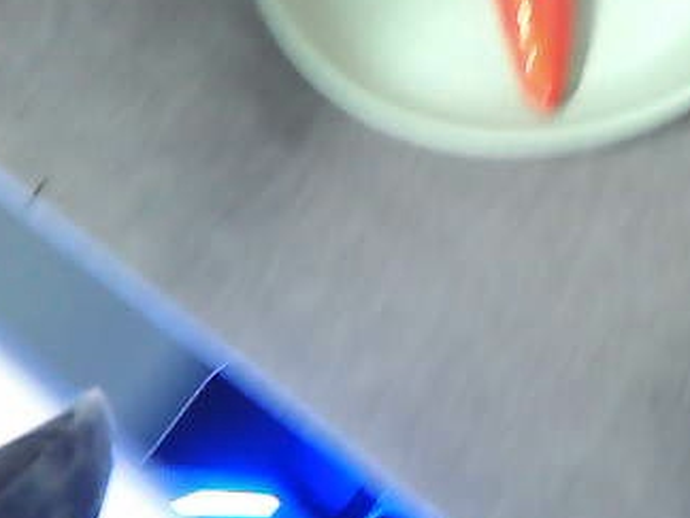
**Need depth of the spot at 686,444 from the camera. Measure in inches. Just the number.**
11.3

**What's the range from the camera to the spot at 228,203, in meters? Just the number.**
0.345

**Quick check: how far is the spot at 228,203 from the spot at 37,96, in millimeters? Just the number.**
91

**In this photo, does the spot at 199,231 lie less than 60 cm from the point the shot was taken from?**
yep

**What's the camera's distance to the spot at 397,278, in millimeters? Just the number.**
323

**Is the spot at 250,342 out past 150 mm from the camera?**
yep

